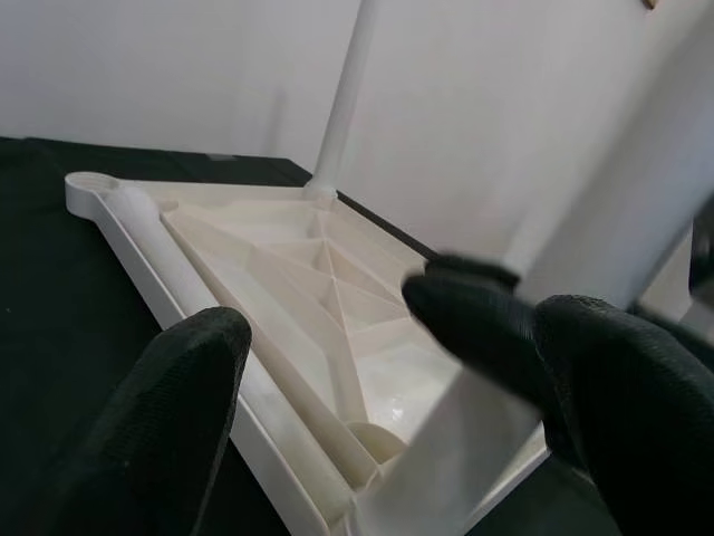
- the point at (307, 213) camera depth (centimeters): 65.4
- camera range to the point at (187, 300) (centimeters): 32.2
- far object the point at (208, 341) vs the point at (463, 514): point at (463, 514)
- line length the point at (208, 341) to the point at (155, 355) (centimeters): 0.9
